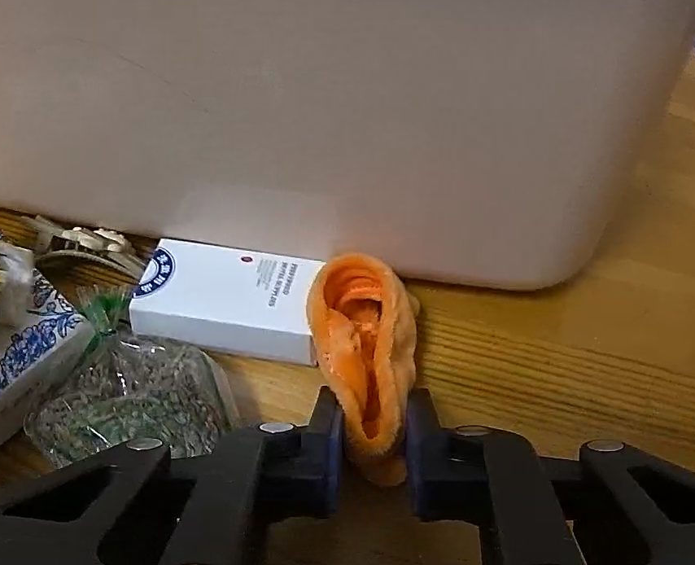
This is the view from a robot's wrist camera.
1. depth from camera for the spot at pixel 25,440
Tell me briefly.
Maybe 16.0 cm.
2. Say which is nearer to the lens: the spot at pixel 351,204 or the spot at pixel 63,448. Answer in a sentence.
The spot at pixel 63,448 is closer.
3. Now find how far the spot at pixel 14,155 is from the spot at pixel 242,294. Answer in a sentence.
It's about 9.6 cm.
